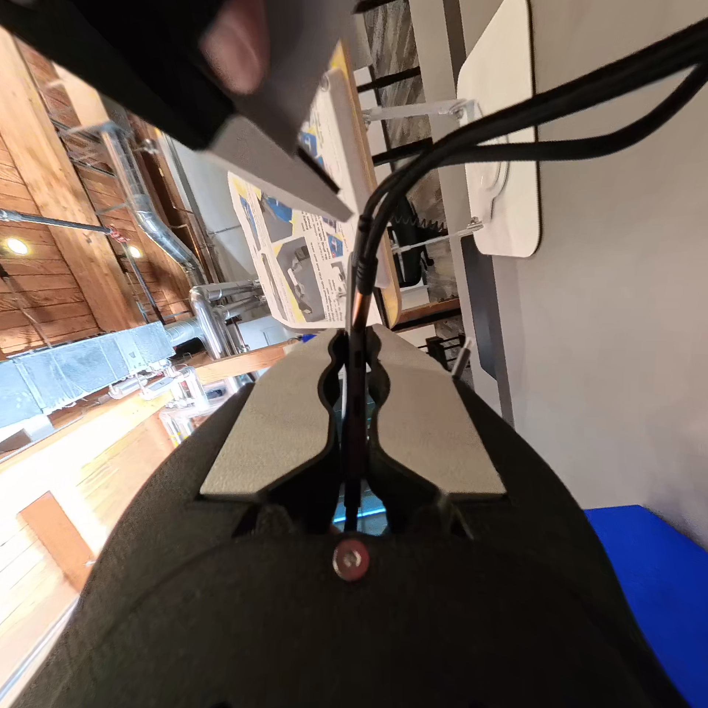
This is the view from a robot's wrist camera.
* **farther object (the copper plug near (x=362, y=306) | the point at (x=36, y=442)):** The point at (x=36, y=442)
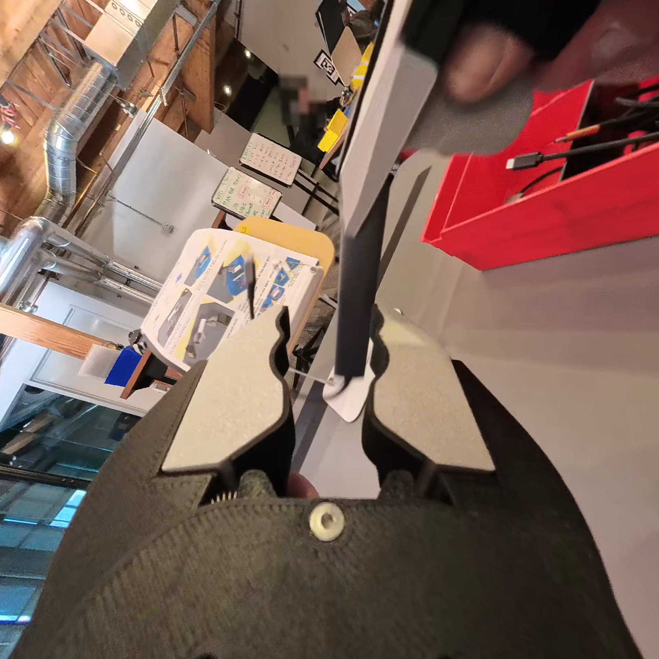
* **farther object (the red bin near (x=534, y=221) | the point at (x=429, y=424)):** The red bin near (x=534, y=221)
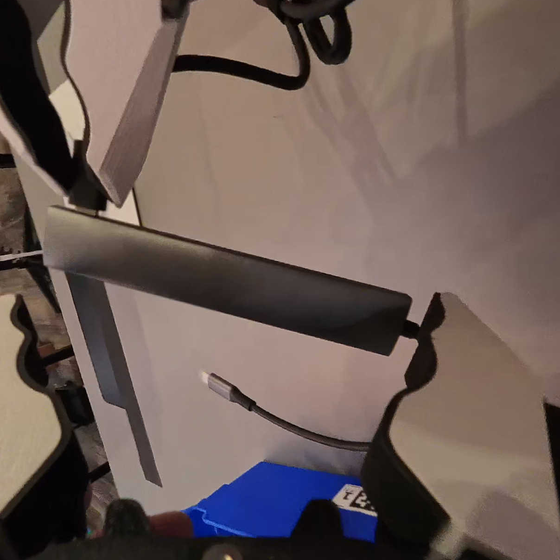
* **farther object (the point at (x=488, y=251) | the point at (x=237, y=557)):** The point at (x=488, y=251)
